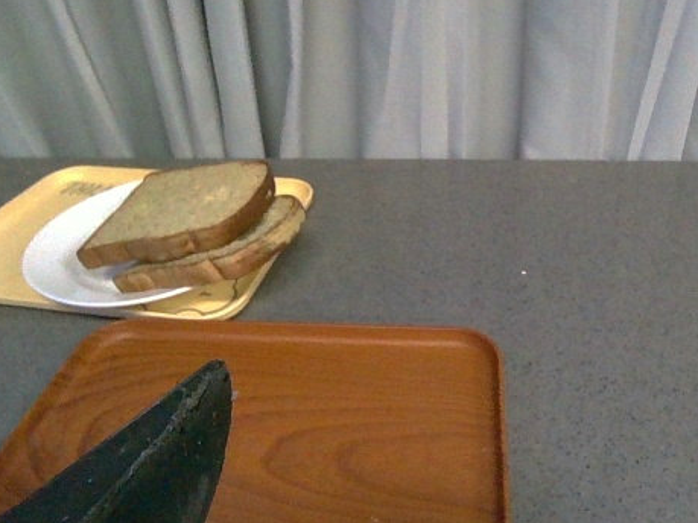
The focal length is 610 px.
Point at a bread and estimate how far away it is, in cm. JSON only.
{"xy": [183, 213], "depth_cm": 46.7}
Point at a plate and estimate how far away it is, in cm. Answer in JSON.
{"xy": [55, 274], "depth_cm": 49.7}
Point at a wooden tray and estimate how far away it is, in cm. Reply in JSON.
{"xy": [362, 491], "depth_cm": 34.4}
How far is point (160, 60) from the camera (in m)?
0.648
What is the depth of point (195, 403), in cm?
8.5
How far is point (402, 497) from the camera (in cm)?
34.0
